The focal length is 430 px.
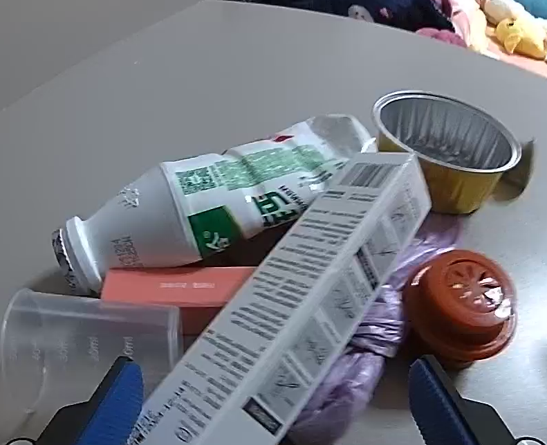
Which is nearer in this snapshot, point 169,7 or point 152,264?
point 152,264

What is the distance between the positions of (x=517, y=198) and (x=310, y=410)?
0.605ft

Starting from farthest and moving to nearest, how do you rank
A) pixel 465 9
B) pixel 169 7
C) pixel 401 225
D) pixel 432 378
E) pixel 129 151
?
pixel 465 9 → pixel 169 7 → pixel 129 151 → pixel 401 225 → pixel 432 378

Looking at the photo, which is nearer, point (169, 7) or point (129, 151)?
point (129, 151)

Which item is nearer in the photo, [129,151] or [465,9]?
[129,151]

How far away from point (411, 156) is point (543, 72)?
4.499 feet

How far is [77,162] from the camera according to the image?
0.243m

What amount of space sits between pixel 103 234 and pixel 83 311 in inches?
1.26

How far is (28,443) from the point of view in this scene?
6.8cm

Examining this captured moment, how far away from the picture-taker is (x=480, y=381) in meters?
0.144

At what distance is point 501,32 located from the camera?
1.257 m

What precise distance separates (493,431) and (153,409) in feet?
0.290

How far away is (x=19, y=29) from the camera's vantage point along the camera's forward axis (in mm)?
288

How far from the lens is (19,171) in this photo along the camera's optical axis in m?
0.240

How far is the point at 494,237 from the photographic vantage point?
200mm

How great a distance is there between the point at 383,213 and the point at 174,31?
0.368m

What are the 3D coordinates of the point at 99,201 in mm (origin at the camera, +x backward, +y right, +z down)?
(-217, -93, -13)

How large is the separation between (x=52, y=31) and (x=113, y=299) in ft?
1.000

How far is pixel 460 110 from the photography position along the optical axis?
236 millimetres

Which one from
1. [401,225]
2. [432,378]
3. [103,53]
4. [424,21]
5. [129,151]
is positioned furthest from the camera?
[424,21]

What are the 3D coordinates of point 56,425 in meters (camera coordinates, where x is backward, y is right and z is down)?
(-0.077, -0.048, 0.043)

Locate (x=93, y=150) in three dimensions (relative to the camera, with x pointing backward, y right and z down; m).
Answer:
(-0.252, -0.113, -0.047)

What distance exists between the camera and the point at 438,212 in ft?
0.691
